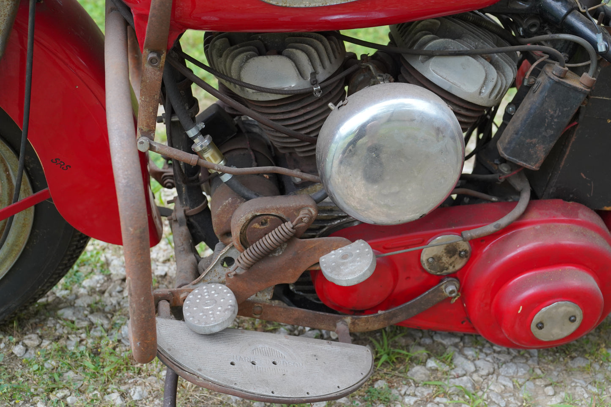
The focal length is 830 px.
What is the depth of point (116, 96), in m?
0.98
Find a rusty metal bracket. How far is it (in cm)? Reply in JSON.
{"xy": [351, 320], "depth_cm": 120.4}
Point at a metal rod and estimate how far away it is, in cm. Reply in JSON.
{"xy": [212, 166], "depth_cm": 105.9}
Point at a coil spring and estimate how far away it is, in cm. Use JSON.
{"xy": [264, 246], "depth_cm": 109.6}
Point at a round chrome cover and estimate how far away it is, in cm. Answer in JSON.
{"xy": [390, 154], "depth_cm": 101.7}
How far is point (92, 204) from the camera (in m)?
1.16
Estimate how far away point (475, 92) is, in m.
1.08
